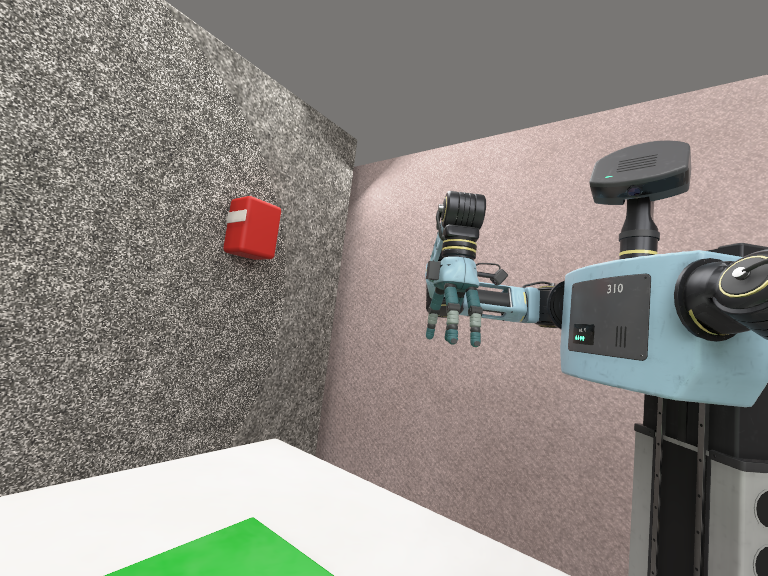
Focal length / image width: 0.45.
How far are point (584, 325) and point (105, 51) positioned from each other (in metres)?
1.707

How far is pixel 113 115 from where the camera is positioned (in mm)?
1278

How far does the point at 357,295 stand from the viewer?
2.273 meters

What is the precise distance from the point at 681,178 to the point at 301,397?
6.098 feet

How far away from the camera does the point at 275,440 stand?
2.695 ft

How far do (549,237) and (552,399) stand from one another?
70.7 cm

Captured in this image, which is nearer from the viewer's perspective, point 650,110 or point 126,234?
point 126,234

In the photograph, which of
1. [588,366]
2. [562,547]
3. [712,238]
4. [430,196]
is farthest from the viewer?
[430,196]

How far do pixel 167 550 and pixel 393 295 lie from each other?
5.721ft

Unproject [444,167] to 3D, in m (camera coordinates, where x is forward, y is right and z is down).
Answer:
(2.031, 0.338, -0.673)

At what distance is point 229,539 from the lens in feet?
1.439

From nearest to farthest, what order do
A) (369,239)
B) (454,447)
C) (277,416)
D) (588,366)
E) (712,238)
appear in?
(588,366) < (712,238) < (454,447) < (277,416) < (369,239)

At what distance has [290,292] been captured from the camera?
1916mm

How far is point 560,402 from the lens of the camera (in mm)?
1513

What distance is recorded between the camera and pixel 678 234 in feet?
4.471

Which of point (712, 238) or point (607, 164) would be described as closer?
point (607, 164)

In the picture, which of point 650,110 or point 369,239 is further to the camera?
point 369,239

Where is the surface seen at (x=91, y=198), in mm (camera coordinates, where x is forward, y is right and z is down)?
(1237, -996, -305)

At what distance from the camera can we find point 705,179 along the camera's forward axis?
52.75 inches

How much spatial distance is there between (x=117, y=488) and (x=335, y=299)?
1.662m

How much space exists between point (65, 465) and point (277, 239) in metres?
1.169

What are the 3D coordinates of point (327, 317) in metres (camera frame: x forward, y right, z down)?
(2.136, -0.332, 0.173)

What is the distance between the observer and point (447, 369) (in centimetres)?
183.7
